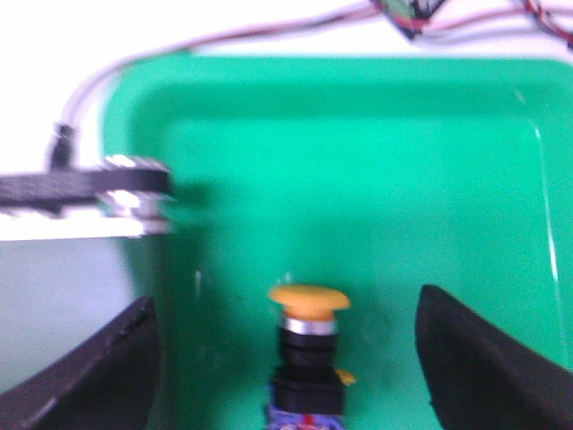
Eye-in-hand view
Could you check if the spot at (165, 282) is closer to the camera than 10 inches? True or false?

true

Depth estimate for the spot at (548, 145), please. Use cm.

roughly 26 centimeters

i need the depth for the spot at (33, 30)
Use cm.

roughly 23 centimeters

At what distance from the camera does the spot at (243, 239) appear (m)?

roughly 0.23 meters

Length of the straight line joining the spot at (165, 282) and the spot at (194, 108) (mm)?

roughly 97 millimeters

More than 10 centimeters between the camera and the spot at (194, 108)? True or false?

true

